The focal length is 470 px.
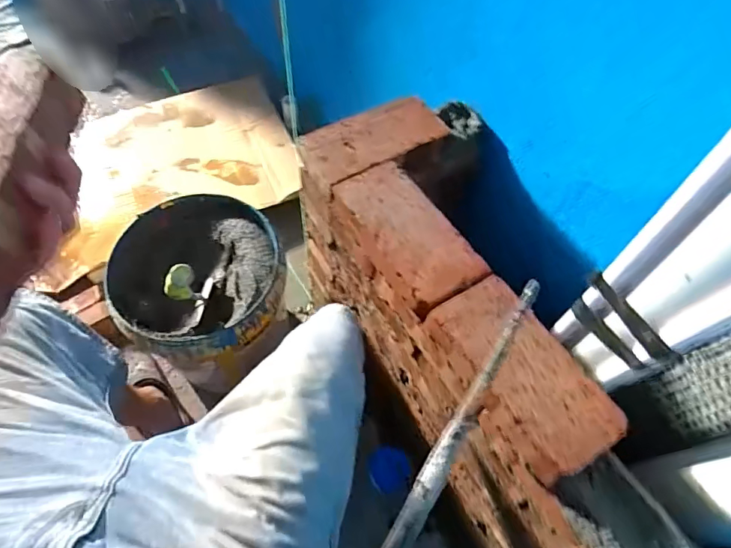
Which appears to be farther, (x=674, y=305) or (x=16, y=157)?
(x=674, y=305)

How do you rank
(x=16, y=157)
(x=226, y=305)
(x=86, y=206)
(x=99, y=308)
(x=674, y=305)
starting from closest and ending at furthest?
1. (x=16, y=157)
2. (x=674, y=305)
3. (x=226, y=305)
4. (x=99, y=308)
5. (x=86, y=206)

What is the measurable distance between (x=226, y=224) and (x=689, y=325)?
28.19 inches

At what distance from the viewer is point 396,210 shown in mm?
642

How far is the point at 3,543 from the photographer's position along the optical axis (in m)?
0.380

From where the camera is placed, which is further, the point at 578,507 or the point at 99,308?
the point at 99,308

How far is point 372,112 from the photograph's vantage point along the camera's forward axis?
2.419 feet

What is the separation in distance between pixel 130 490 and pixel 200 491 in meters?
0.069

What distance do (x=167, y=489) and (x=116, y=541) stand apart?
60 millimetres

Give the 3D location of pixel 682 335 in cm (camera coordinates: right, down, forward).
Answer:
(29.5, 5.7, 46.6)

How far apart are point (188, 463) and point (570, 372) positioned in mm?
433

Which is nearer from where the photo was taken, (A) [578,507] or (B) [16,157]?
(B) [16,157]

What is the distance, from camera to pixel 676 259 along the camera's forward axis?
1.462ft

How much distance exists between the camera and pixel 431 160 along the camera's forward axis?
0.747 m

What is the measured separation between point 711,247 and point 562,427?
0.225 m

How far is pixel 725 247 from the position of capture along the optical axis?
0.405 metres

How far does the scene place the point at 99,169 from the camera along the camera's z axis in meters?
1.220

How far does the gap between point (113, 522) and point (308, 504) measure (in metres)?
0.185

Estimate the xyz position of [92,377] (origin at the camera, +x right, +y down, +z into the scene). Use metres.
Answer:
(-0.388, 0.147, 0.633)

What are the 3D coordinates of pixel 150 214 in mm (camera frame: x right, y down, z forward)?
(-412, -114, 858)

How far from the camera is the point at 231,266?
85.8 cm

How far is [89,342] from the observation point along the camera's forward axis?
0.669 metres

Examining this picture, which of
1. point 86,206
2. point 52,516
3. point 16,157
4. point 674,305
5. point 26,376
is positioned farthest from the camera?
point 86,206
